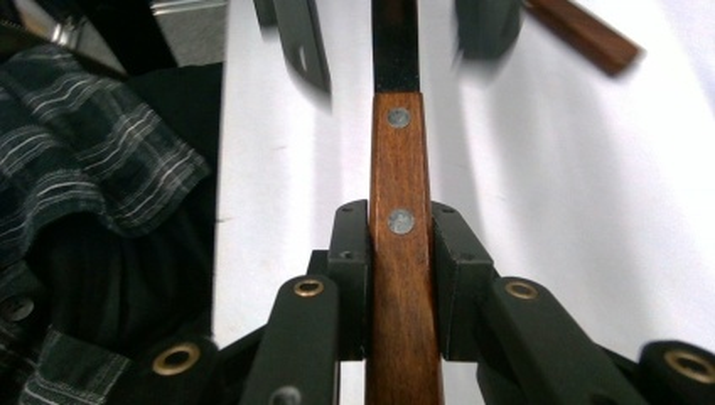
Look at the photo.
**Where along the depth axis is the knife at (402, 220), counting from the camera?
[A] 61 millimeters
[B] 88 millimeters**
B

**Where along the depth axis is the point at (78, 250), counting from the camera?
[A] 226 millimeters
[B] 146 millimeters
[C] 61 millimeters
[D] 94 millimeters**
A

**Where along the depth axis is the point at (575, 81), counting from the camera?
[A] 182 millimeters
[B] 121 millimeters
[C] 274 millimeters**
A

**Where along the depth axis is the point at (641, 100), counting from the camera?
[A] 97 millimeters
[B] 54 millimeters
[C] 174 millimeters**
C

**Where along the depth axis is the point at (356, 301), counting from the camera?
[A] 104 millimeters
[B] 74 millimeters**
B

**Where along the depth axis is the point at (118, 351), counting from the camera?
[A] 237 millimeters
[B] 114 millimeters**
A

